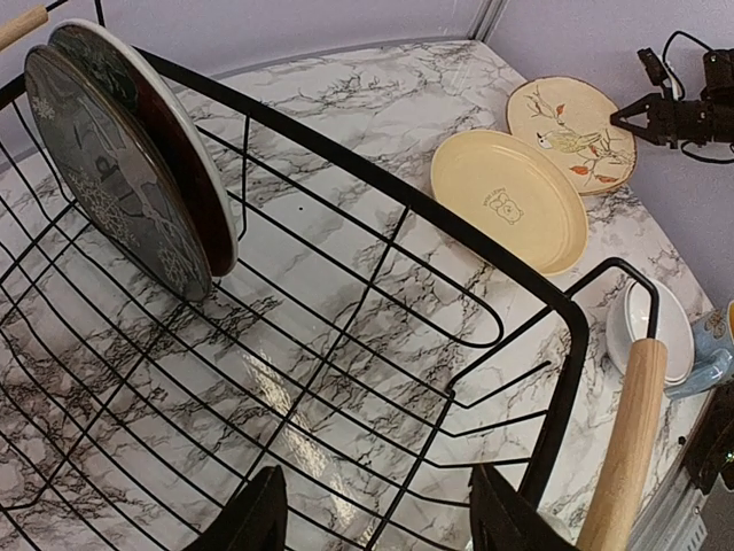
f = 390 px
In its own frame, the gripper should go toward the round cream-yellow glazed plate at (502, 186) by 15.0 centimeters right and 1.6 centimeters up.
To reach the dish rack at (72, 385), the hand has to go left.
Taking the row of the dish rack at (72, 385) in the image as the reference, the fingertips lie below it.
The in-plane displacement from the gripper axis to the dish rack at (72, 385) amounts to 25.0 centimeters left and 8.9 centimeters down.
